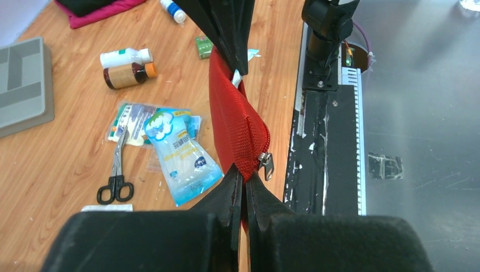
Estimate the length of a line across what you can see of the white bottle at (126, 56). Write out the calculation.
Real size: about 10.5 cm
Opposite edges: (100, 60), (151, 54)
Apparent size = sqrt((151 - 100)^2 + (60 - 54)^2) = 51 px
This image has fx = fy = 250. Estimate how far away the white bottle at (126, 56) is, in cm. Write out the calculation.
Distance from the camera = focal length * real size / apparent size = 250 * 10.5 / 51 = 51.5 cm
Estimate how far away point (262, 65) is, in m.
0.537
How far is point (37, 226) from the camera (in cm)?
39.8
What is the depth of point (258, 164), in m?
0.117
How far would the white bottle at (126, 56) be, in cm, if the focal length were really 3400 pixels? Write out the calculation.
Distance from the camera = focal length * real size / apparent size = 3400 * 10.5 / 51 = 700.0 cm
